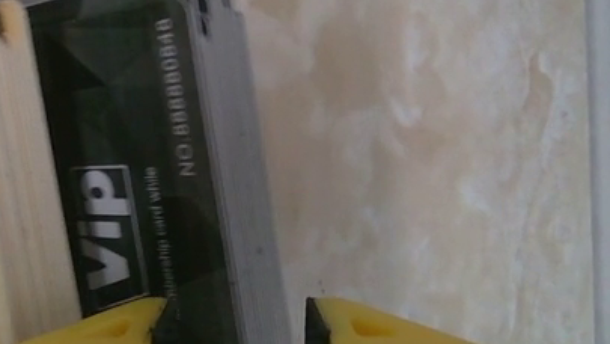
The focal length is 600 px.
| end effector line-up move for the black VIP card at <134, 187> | 20mm to the left and 12mm up |
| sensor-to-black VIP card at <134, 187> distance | 108mm |
